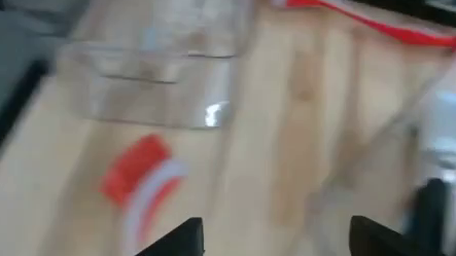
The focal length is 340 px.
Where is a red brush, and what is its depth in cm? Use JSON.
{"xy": [145, 174], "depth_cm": 27.0}
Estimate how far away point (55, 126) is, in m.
0.294
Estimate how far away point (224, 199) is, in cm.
29.1
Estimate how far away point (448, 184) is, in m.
0.284
